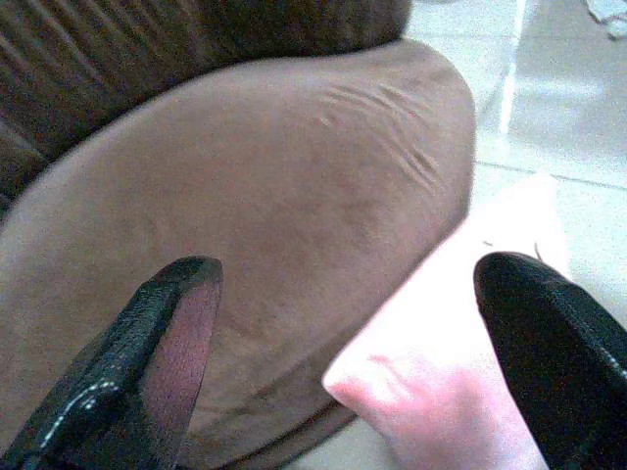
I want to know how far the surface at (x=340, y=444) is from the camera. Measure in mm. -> 603
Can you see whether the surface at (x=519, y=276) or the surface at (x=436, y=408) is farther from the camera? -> surface at (x=436, y=408)
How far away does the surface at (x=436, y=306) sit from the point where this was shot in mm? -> 335
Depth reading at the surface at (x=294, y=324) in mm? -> 334
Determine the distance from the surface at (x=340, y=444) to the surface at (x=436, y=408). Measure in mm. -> 342
